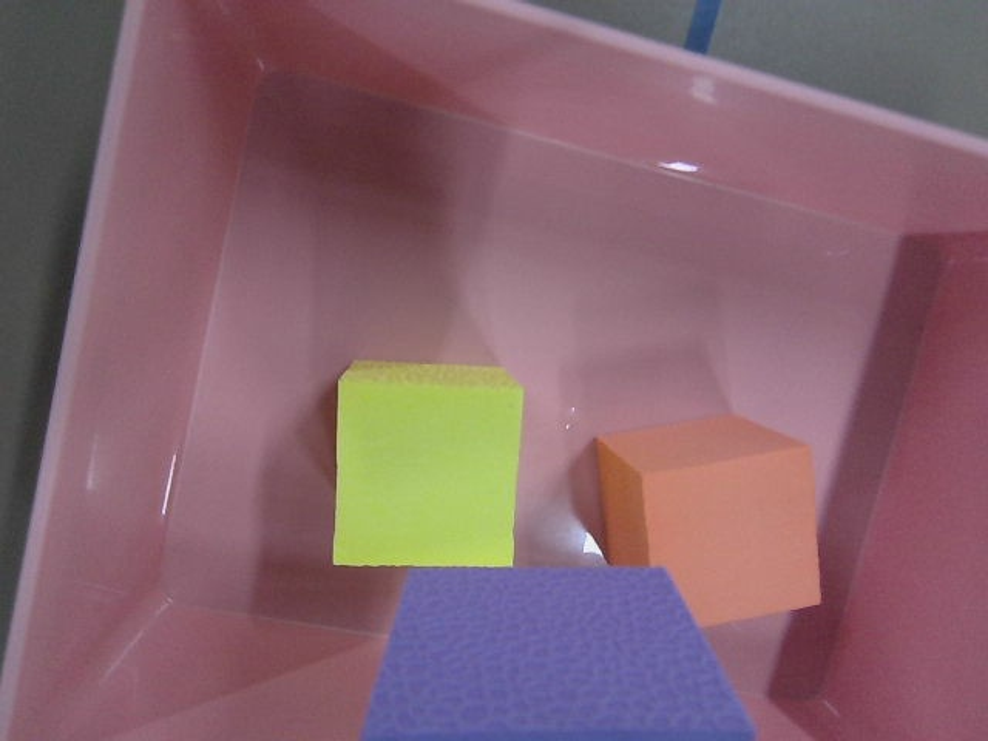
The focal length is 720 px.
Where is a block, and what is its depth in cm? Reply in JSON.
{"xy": [505, 655], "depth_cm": 11.0}
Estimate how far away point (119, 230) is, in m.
0.192
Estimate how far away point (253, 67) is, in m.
0.263
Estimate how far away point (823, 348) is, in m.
0.314
